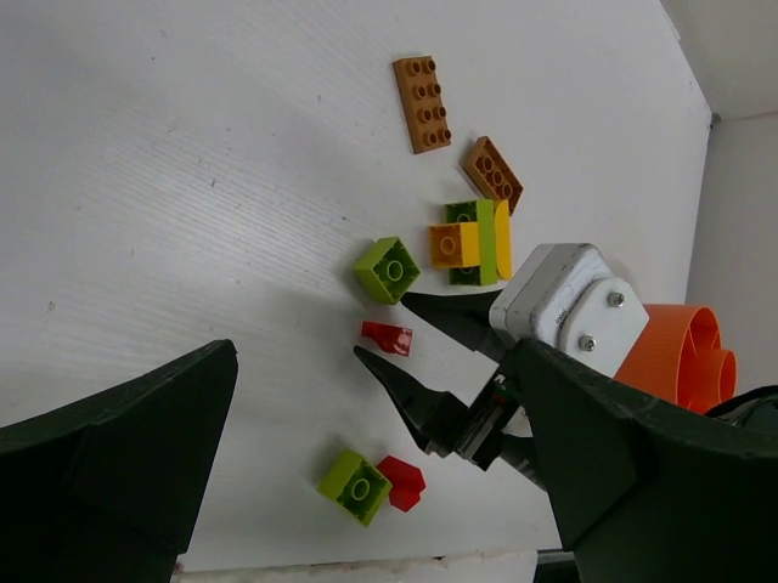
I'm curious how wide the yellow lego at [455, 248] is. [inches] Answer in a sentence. The width of the yellow lego at [455, 248] is 1.4 inches.
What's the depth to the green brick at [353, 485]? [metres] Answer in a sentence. Looking through the camera, the green brick at [353, 485] is about 0.292 metres away.
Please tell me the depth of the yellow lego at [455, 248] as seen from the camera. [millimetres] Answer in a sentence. The range from the camera to the yellow lego at [455, 248] is 339 millimetres.
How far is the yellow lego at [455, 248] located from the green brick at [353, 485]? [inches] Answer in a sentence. Measured point to point, the yellow lego at [455, 248] and the green brick at [353, 485] are 6.8 inches apart.
